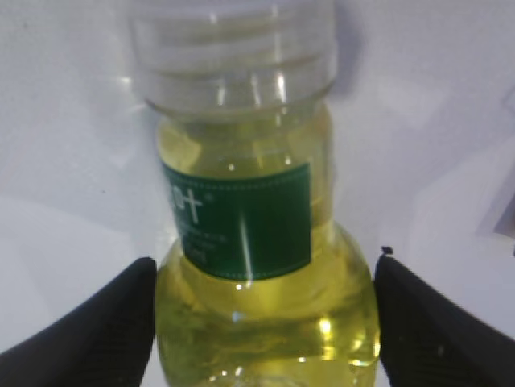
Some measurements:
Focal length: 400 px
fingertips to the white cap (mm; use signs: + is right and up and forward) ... [-15, +66, +12]
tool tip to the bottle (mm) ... 31
